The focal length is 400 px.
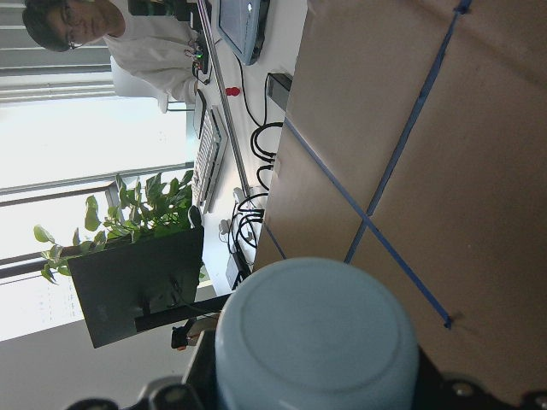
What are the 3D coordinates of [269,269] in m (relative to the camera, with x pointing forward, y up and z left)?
(0.132, -0.021, 0.002)

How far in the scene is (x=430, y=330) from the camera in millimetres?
439

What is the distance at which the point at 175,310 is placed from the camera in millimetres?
1119

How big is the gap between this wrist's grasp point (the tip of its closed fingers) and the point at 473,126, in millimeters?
277

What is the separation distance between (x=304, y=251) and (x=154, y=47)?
1.156 m

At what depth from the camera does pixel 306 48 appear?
555mm

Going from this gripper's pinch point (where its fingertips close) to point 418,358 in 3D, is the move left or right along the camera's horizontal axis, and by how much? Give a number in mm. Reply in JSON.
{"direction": "right", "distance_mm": 29}

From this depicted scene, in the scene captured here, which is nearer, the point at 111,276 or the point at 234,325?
the point at 234,325

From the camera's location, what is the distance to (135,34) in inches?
56.54

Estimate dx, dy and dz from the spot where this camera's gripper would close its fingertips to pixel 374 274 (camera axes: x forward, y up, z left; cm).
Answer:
(35.1, -3.2, -11.6)

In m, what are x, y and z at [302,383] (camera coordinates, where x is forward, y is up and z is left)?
(0.099, -0.045, -0.007)

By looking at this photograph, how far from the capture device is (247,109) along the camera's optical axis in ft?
3.120

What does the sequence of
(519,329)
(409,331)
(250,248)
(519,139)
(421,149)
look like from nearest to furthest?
(409,331), (519,139), (519,329), (421,149), (250,248)

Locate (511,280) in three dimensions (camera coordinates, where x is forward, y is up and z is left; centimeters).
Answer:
(34.0, -6.5, -20.3)

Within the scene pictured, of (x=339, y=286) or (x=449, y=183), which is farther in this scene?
(x=449, y=183)

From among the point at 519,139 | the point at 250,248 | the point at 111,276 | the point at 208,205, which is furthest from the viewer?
the point at 208,205

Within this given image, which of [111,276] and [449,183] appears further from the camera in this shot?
[111,276]

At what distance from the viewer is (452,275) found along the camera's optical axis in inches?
15.66

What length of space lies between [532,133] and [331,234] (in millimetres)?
322

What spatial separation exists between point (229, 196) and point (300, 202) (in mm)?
573

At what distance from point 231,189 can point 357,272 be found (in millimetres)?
1053

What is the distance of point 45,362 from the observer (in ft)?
7.492

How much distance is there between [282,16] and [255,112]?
23.6cm

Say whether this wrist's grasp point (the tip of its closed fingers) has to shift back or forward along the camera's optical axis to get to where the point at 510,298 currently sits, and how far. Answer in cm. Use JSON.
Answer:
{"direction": "forward", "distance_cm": 18.4}

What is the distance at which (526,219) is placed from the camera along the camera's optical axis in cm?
32.0

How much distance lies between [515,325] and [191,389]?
1.100 ft

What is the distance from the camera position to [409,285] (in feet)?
1.494
